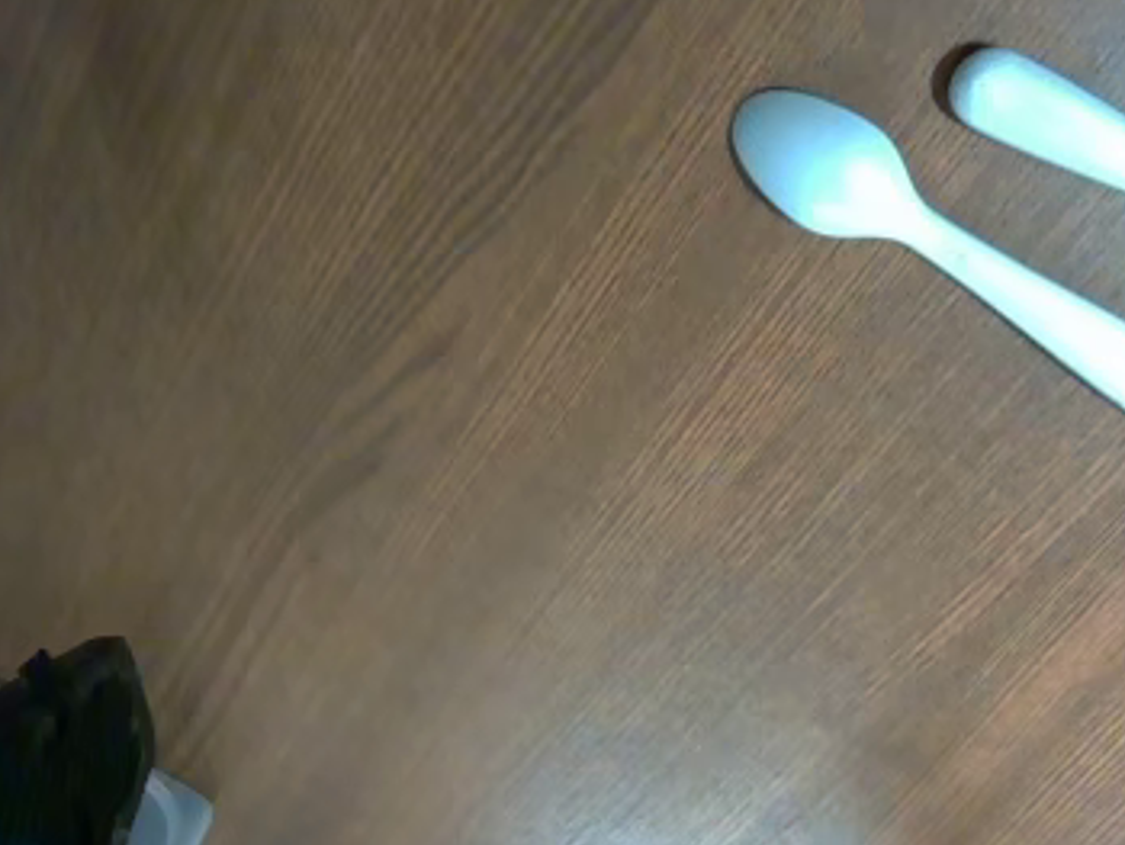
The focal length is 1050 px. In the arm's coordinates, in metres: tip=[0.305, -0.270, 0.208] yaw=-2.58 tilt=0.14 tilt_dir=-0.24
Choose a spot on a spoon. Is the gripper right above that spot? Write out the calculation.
Spoon: at (821, 159)
Going straight down, the gripper lands at: (728, 194)
Gap right in the image: about 0.025 m
Gap up in the image: about 0.013 m
Image right, in the arm's axes = (cos(yaw), sin(yaw)) = (cos(-2.58), sin(-2.58)) = (-0.846, -0.533)
Image up, in the arm's axes = (-sin(yaw), cos(yaw)) = (0.533, -0.846)
Move = gap right * image right + gap up * image up = 0.025 * (-0.846, -0.533) + 0.013 * (0.533, -0.846) = (-0.014, -0.024) m
Goal = tip + move = (0.305, -0.270) + (-0.014, -0.024) = (0.291, -0.294) m
Length of the move = sqrt((-0.014)^2 + (-0.024)^2) = 0.028 m
Lined up (within 0.02 m)? 0.028 >= 0.02, so no
